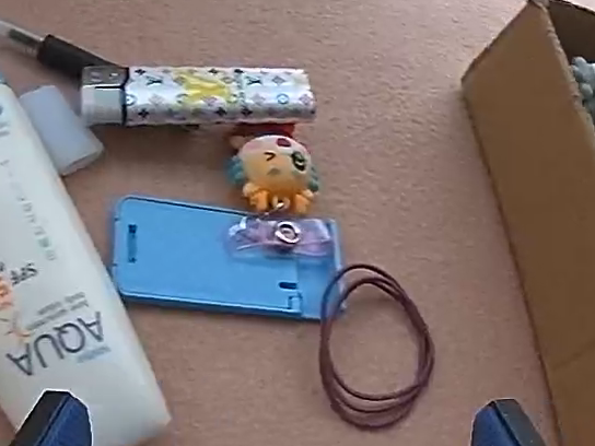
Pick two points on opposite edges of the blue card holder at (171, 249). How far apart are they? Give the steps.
Physical size ≈ 7.7 cm
Edges: (111, 246), (336, 271)
Size in pixels = sqrt((336 - 111)^2 + (271 - 246)^2) = 226 px
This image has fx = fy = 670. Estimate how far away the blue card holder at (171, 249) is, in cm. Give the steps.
Depth = focal length * physical size / size in pixels = 670 * 7.7 / 226 = 22.8 cm
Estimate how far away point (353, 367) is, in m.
0.221
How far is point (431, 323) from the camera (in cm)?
24.3
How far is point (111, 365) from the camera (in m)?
0.168
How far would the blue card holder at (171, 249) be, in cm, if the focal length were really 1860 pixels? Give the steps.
Depth = focal length * physical size / size in pixels = 1860 * 7.7 / 226 = 63.4 cm
